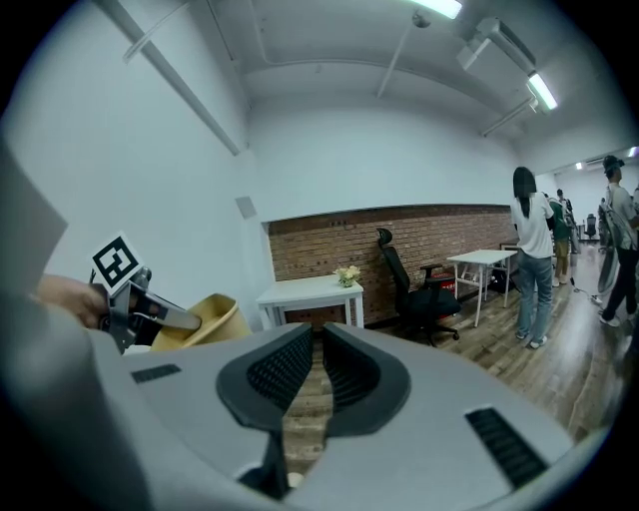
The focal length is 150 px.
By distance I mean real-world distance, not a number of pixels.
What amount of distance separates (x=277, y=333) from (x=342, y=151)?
1805 millimetres

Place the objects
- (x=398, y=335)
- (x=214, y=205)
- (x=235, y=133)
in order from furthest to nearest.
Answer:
(x=398, y=335), (x=235, y=133), (x=214, y=205)

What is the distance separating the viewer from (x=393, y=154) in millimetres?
1467

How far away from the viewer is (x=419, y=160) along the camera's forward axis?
4.847ft

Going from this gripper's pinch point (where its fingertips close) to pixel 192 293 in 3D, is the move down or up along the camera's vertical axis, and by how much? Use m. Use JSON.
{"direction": "down", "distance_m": 0.167}

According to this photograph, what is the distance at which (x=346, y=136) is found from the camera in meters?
1.442

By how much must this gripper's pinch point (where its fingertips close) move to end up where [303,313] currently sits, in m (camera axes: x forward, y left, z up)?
(1.559, 0.172, -0.658)

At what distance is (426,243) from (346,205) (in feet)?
3.733

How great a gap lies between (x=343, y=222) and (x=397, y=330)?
4.620ft

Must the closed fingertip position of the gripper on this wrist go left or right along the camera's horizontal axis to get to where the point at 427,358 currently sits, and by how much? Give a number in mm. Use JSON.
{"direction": "right", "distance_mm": 59}

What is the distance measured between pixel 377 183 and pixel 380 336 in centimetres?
171.3

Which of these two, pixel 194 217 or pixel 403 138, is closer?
pixel 194 217

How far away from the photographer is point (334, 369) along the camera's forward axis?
8.8cm

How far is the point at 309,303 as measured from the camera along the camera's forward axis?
1081mm

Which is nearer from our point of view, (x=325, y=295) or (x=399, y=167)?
(x=325, y=295)

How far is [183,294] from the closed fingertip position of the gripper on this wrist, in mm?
829

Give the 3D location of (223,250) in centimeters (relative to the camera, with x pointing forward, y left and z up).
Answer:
(102.9, 71.8, 1.8)

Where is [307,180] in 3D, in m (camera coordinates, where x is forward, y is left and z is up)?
(1.455, 0.117, 0.740)

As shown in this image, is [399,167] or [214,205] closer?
[214,205]

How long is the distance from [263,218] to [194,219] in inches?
30.44

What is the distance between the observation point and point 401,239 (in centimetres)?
164.8

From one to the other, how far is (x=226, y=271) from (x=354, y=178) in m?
1.486

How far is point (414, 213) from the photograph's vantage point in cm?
163.5

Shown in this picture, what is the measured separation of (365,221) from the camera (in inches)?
64.49

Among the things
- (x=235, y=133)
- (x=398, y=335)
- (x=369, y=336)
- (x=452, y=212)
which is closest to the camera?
(x=369, y=336)

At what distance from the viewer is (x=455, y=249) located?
1.657m

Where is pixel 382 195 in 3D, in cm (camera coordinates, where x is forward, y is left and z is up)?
(148.4, -68.7, 61.2)
